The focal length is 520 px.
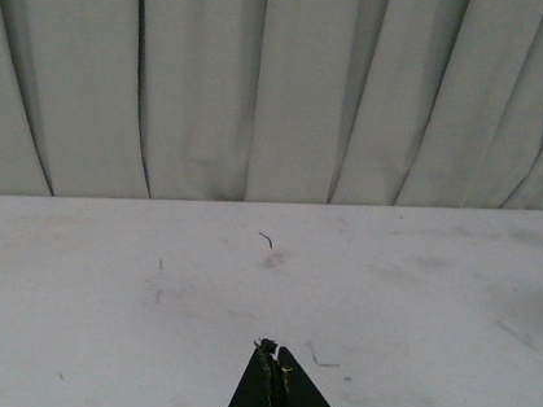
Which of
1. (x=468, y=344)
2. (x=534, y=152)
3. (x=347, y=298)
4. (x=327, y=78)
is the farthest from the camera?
(x=534, y=152)

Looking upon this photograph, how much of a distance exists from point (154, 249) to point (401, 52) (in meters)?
0.330

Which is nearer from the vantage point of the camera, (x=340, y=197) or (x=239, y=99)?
(x=239, y=99)

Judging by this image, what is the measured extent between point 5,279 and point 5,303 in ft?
0.130

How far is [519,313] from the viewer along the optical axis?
52.1 cm

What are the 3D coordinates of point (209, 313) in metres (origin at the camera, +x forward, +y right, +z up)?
(0.472, -0.058, -0.102)

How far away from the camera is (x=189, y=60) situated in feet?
1.768

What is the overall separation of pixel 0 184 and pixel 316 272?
398 millimetres

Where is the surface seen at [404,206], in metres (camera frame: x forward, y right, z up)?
(0.689, 0.171, -0.005)

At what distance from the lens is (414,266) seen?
57.2cm

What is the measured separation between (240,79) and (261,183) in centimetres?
13.6

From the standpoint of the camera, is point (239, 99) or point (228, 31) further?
point (239, 99)

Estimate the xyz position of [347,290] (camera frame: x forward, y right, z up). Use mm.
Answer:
(524, 76, -88)

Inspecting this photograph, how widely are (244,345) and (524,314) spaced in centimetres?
27.9

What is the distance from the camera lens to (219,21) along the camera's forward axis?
520 mm

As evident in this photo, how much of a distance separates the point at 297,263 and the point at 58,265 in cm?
25.0

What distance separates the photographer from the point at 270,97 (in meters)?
0.565

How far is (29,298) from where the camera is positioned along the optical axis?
1.526 feet

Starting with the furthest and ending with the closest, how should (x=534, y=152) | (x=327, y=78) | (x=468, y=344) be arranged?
(x=534, y=152)
(x=327, y=78)
(x=468, y=344)

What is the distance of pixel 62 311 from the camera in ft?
1.489

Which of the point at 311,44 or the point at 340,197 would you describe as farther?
the point at 340,197

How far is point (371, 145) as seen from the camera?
61.8 cm

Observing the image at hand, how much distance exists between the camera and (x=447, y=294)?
534mm
